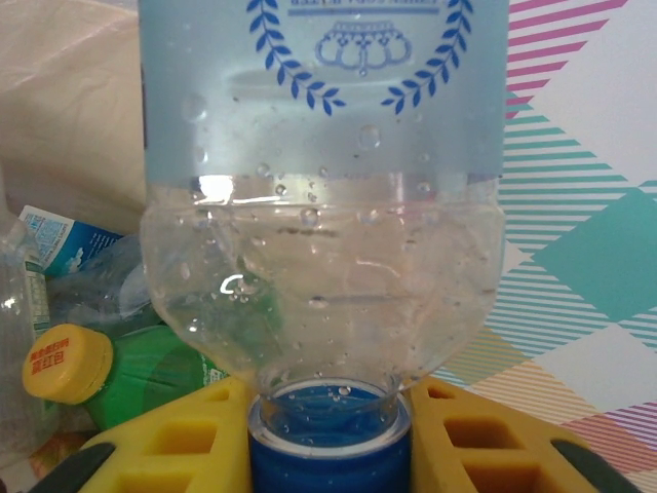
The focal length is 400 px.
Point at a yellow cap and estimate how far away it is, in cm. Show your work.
Location: (67, 365)
Edges: (29, 352), (105, 377)
Apparent size = sqrt((105 - 29)^2 + (377 - 352)^2) = 80 px
Real size: about 3.2 cm
Distance from the camera = focal length * real size / apparent size = 400 * 3.2 / 80 = 16.0 cm
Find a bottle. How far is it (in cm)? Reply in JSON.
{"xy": [121, 377], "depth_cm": 17.2}
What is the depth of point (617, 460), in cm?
41.5
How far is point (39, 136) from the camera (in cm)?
23.5
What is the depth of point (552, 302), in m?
0.334
